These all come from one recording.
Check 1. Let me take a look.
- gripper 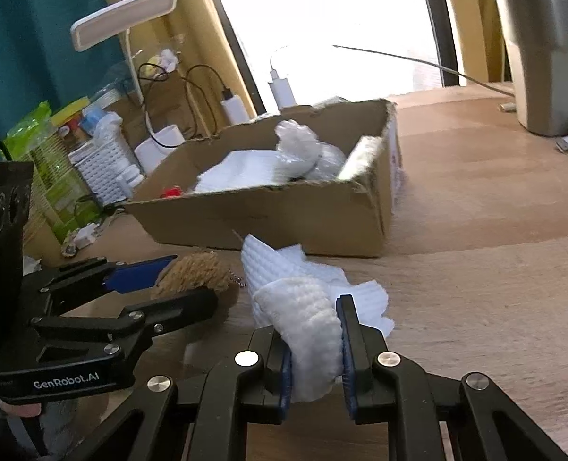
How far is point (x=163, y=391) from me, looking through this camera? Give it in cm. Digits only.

6.6

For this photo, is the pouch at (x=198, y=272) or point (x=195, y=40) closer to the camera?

pouch at (x=198, y=272)

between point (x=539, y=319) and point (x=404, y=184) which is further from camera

point (x=404, y=184)

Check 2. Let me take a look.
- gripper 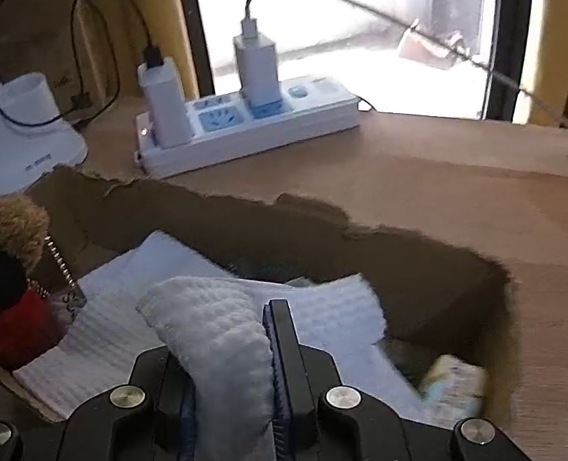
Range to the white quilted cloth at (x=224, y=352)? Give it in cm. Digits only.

8.9

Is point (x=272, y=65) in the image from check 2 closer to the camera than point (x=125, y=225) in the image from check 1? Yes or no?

Yes.

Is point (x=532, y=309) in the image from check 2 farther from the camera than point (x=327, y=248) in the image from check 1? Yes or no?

Yes.

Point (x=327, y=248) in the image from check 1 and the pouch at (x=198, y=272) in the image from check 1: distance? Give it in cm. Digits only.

8.9

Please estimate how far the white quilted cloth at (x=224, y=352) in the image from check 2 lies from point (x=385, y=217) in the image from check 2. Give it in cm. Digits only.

22.6

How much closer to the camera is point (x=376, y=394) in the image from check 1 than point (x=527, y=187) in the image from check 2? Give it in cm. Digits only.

23.6

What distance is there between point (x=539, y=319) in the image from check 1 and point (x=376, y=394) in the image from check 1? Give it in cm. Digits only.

11.6

